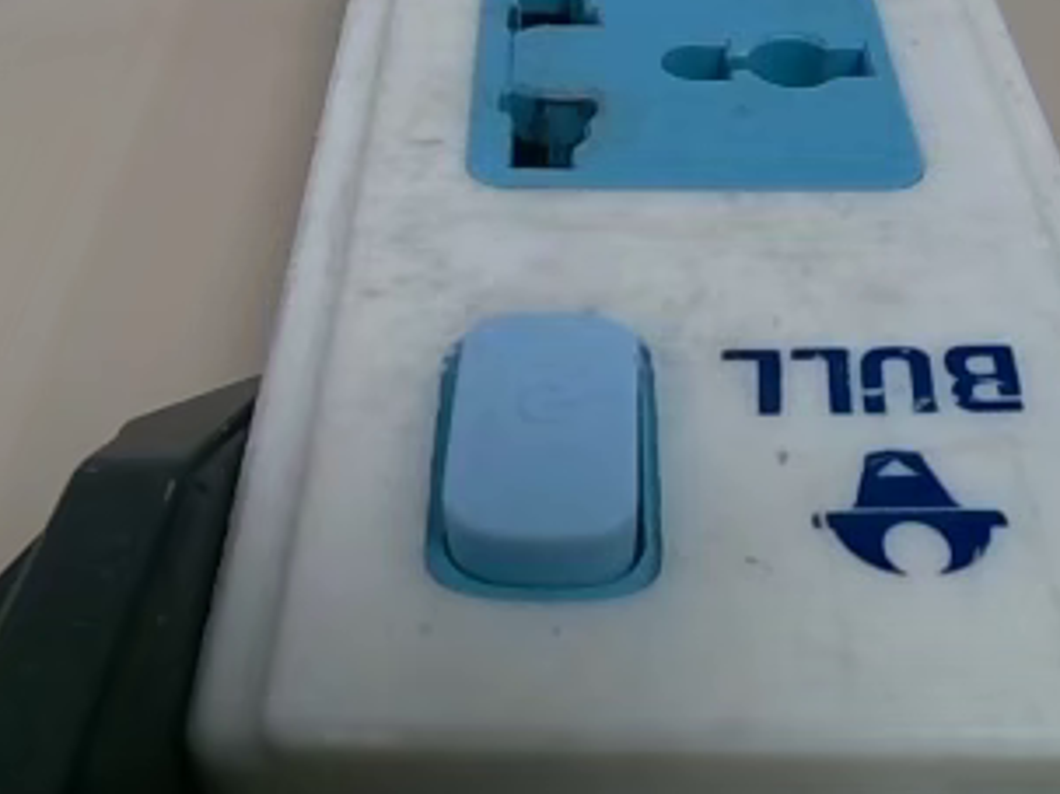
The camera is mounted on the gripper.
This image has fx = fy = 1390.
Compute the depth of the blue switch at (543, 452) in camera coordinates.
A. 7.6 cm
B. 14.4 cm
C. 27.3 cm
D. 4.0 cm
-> A. 7.6 cm
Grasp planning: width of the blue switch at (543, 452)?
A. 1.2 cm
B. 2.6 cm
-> A. 1.2 cm
